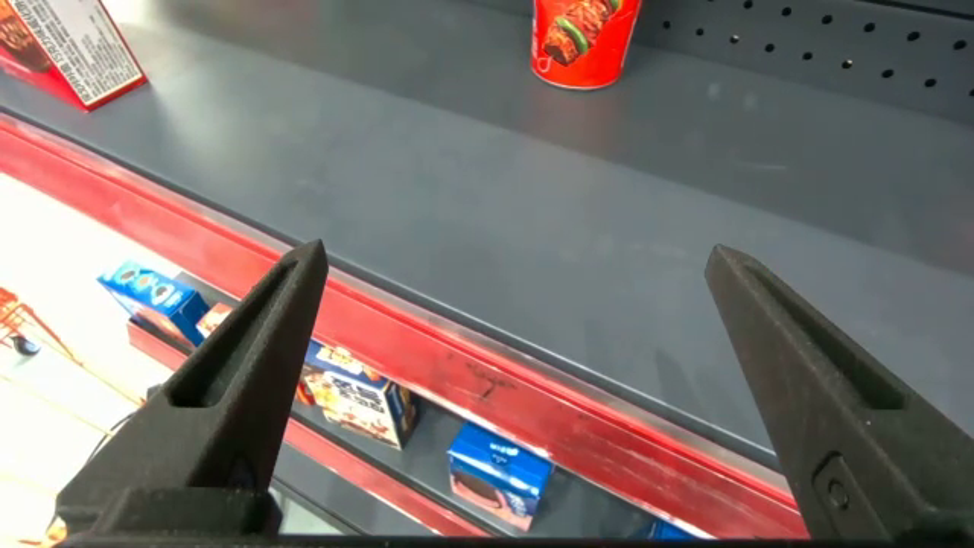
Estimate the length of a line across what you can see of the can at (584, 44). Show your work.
Physical span ≈ 6.2 cm
Endpoints: (531, 44), (627, 44)
Apparent span = 627 - 531 = 96 px
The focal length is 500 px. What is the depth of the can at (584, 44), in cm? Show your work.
Depth = focal length * physical span / apparent span = 500 * 6.2 / 96 = 32.3 cm
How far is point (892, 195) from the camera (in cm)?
28.7
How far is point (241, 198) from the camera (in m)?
0.277
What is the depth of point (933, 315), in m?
0.238
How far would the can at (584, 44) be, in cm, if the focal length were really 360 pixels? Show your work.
Depth = focal length * physical span / apparent span = 360 * 6.2 / 96 = 23.2 cm
